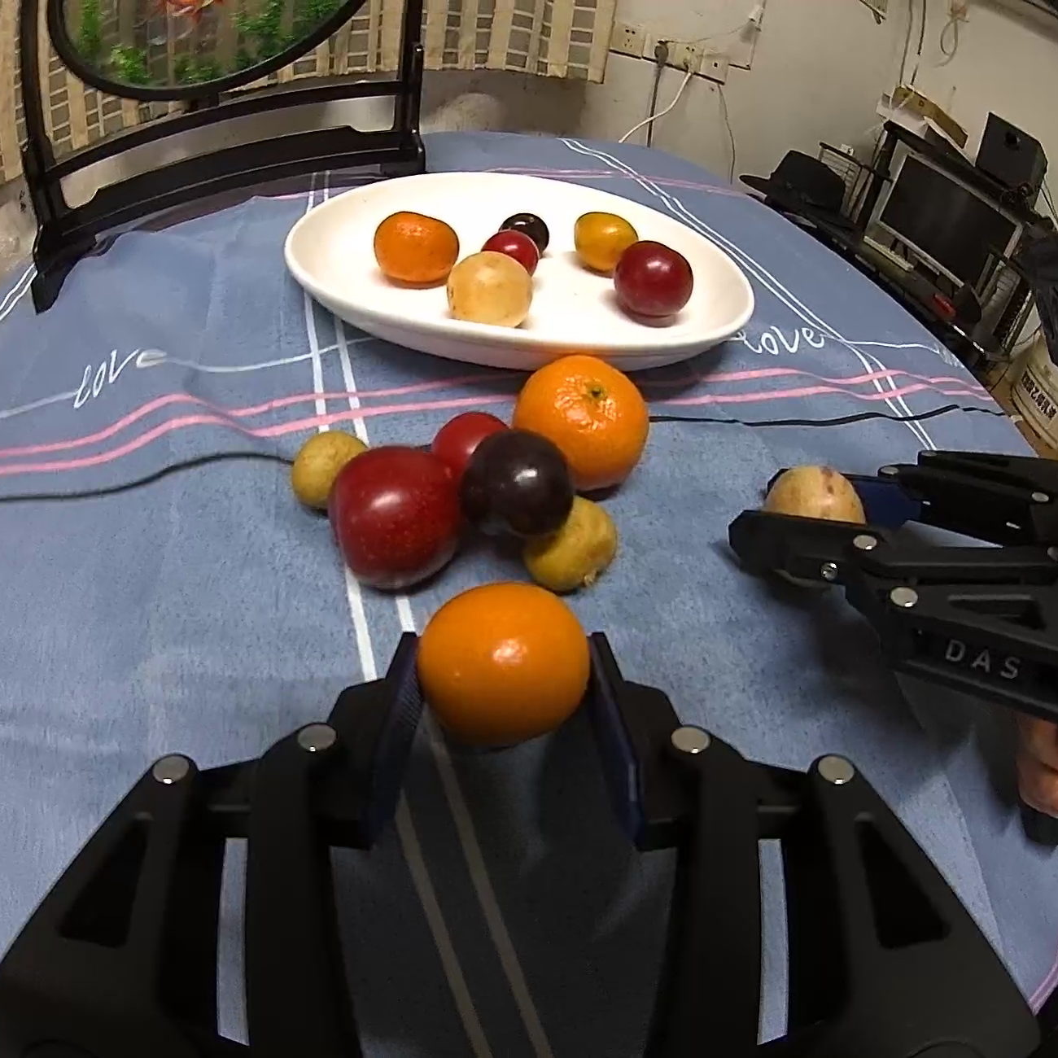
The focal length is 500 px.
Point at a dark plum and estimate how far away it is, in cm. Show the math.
Location: (516, 493)
Opposite edges: (463, 472), (574, 496)
Size in the image = √((574 − 463)² + (496 − 472)²) = 114 px
True size ≈ 2.8 cm
Distance from the camera = focal length × true size / size in the image = 500 × 2.8 / 114 = 12.3 cm
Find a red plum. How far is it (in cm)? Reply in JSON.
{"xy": [394, 513], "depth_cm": 12.1}
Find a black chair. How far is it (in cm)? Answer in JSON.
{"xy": [218, 164], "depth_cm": 29.6}
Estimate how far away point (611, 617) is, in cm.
14.4
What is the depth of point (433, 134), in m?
0.48
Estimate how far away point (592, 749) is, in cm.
11.8
